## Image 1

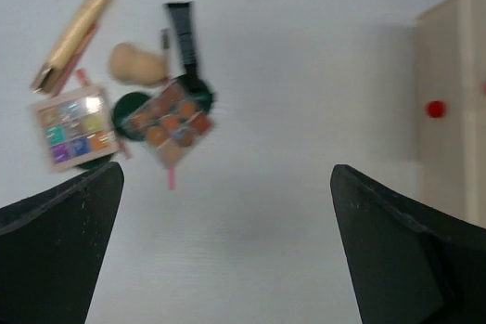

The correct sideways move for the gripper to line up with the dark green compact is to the left.
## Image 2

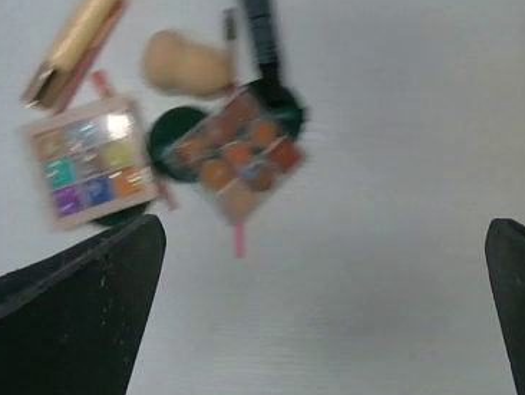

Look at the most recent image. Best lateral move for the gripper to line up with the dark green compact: left.
